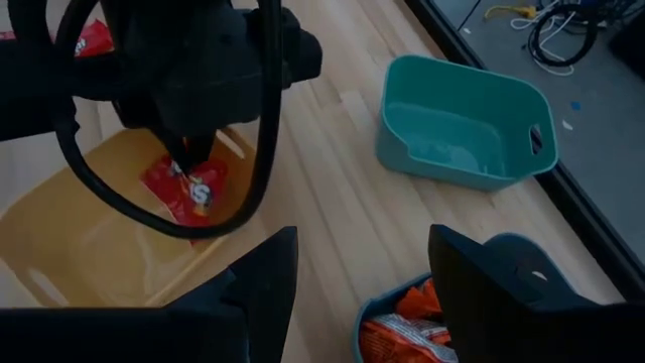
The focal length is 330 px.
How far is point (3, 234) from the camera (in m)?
0.195
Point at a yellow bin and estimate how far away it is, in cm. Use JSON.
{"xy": [84, 258], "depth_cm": 24.6}
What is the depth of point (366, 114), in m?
0.345
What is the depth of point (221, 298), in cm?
6.2
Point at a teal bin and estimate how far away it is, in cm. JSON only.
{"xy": [462, 112], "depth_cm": 34.9}
